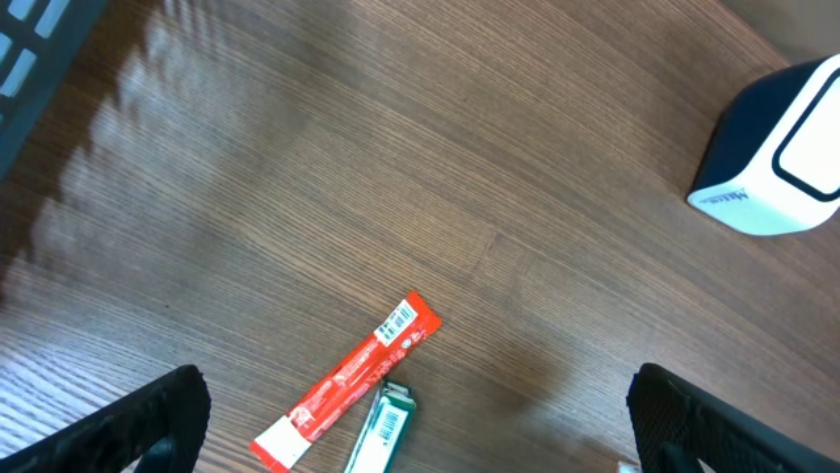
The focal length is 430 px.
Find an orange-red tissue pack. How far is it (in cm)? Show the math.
Pixel: (281, 444)
Edge pixels: (332, 369), (358, 397)
Size in pixels = √((358 - 332)² + (397 - 369)²) = 38 px
True size ≈ 2.7 cm
Distance = focal length × true size / size in pixels = 430 × 2.7 / 38 = 30.6 cm
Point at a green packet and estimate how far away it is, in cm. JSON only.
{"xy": [391, 409], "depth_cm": 28.1}
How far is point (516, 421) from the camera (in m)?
0.340
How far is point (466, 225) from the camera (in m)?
0.330
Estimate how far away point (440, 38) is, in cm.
32.6
